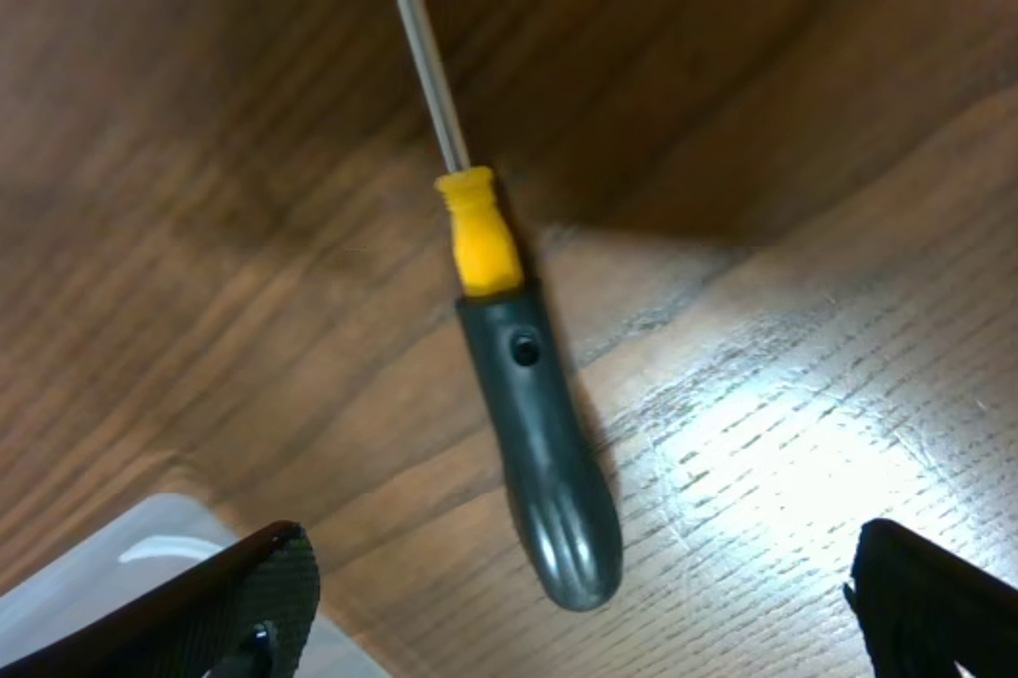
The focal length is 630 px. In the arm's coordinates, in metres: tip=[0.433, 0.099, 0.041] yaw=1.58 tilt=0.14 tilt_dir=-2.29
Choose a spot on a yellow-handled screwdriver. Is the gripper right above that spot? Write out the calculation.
Yellow-handled screwdriver: at (563, 509)
Spot straight below the gripper: (592, 446)
Error right in the picture ≈ -0.006 m
Error up in the picture ≈ -0.012 m
Picture right, in the arm's axes = (cos(yaw), sin(yaw)) = (cos(1.58), sin(1.58)) = (-0.009, 1.000)
Picture up, in the arm's axes = (-sin(yaw), cos(yaw)) = (-1.000, -0.009)
Move = error right × picture right + error up × picture up = -0.006 × (-0.009, 1.000) + (-0.012) × (-1.000, -0.009) = (0.012, -0.006) m
Target = tip + move = (0.433, 0.099) + (0.012, -0.006) = (0.445, 0.093) m
Distance to move = √(0.012² + (-0.006)²) = 0.013 m
Lined up (within 0.02 m)? 0.013 < 0.02, so yes
